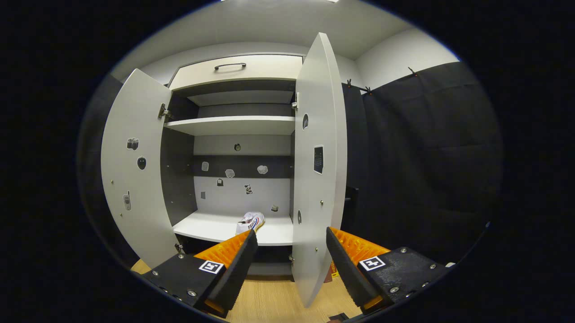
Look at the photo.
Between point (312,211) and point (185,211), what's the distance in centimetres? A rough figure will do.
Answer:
61 cm
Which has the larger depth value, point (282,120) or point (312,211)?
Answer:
point (282,120)
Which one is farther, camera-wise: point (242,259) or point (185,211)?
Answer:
point (185,211)
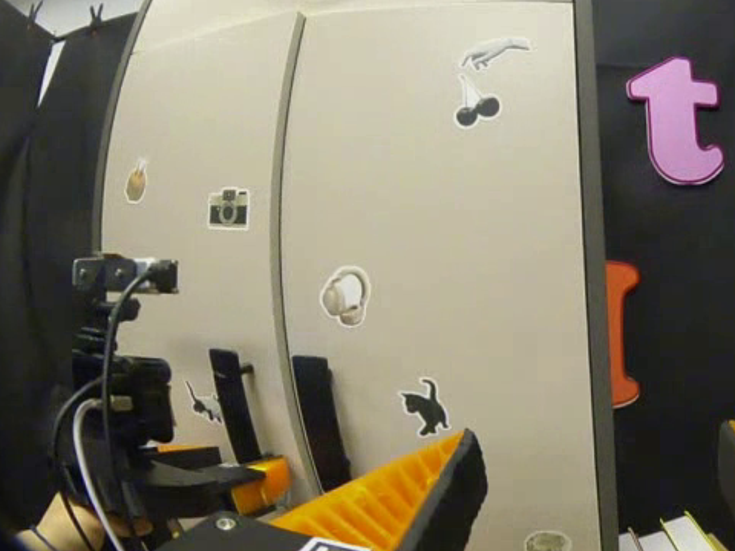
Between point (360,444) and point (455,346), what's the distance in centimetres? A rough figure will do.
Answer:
14 cm
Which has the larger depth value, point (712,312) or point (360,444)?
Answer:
point (712,312)
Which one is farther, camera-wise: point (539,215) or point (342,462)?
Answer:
point (342,462)
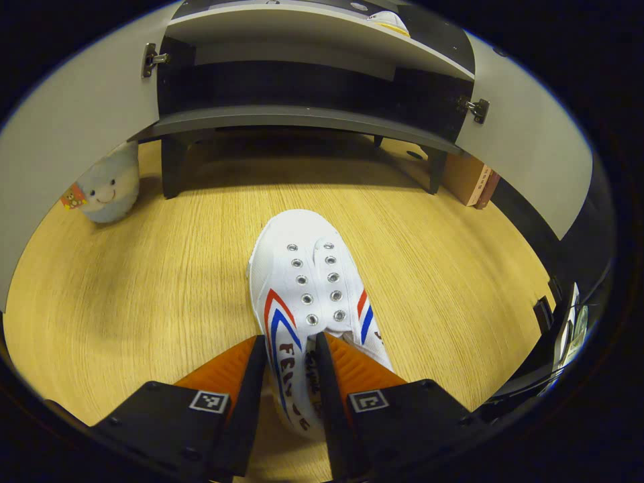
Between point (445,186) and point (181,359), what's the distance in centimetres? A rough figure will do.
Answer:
57 cm
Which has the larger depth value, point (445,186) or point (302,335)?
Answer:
point (445,186)
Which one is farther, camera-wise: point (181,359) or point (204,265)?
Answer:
point (204,265)
